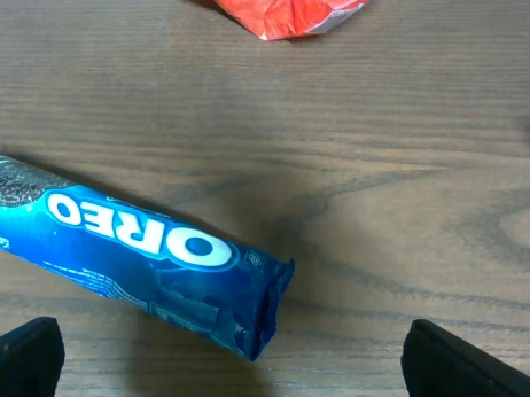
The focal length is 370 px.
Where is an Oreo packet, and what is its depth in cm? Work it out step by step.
Location: (137, 256)
Endpoints: (75, 281), (109, 196)
Size in the image = √((109 - 75)² + (281 - 196)²) = 92 px
Actual size ≈ 4.3 cm
Distance from the camera = focal length · actual size / size in the image = 370 · 4.3 / 92 = 17.3 cm
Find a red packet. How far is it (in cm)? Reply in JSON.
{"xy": [279, 18], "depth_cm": 23.9}
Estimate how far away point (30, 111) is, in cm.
23.5
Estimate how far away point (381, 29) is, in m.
0.254
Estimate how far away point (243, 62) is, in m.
0.245
